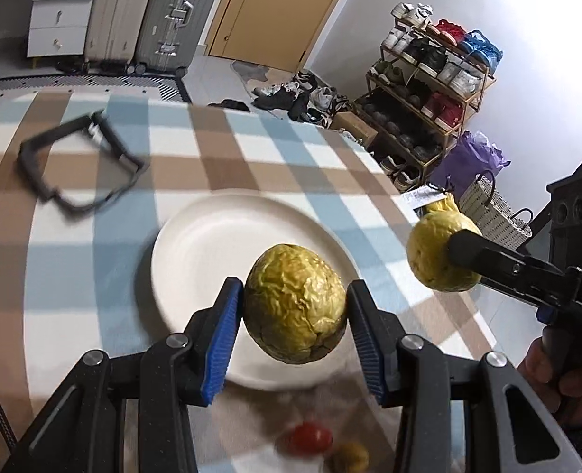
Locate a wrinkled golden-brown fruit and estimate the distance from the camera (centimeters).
(296,304), 10 cm
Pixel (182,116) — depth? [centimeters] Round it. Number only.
40
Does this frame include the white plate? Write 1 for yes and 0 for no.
1
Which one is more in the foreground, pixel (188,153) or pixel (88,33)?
pixel (188,153)
